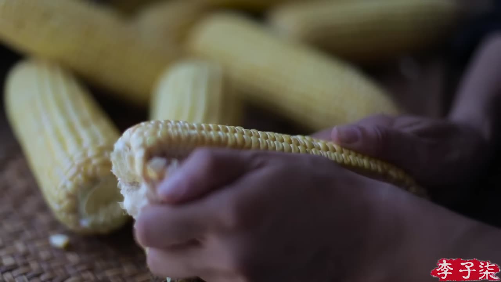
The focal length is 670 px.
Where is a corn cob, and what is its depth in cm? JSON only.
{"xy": [184, 138], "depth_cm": 33.6}
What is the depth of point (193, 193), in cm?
31.3
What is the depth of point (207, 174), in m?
0.31
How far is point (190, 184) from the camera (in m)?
0.31
